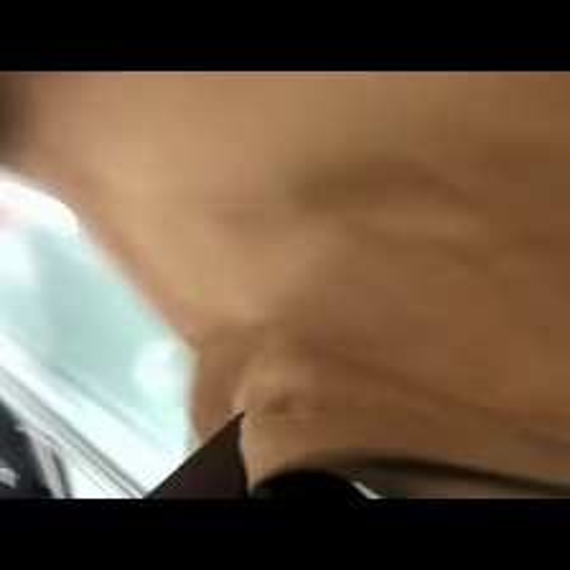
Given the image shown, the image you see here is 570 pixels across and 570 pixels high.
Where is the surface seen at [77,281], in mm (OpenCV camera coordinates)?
(-118, -25, 406)

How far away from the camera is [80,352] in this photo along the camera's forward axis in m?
0.458

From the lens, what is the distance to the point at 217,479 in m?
0.139

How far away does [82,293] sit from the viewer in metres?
0.410

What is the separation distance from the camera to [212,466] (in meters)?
0.147

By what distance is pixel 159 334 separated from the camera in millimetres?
347

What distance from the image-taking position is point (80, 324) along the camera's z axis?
43.5 centimetres

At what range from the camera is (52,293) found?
453mm

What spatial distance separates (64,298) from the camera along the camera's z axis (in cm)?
43.7

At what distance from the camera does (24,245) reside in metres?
0.456
